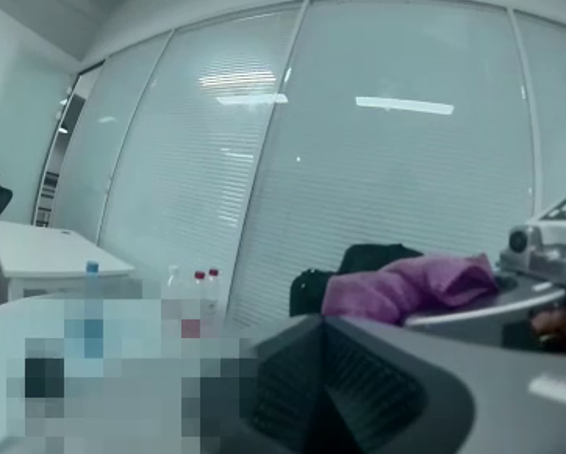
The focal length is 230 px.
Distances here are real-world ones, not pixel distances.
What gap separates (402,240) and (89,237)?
1.928 meters

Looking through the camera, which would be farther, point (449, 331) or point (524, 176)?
point (524, 176)

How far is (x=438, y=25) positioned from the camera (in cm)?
72.8

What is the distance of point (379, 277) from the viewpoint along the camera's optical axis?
14.8cm

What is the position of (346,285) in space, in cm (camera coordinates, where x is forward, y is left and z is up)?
(15.2, -4.2, -4.0)

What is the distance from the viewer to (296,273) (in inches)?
35.51

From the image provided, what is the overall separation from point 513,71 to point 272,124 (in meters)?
1.122

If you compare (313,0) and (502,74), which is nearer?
(502,74)

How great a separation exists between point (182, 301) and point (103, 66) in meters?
2.654

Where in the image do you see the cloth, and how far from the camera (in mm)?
(405, 285), 138 mm

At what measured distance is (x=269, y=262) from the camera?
3.102 feet

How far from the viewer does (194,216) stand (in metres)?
1.106

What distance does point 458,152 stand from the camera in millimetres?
705

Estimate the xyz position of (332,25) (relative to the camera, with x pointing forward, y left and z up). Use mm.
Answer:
(928, -229, 1017)

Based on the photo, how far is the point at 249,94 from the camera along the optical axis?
3.476 ft

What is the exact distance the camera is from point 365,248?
65.1 cm

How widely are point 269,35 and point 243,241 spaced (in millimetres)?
1122

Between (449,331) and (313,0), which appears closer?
(449,331)
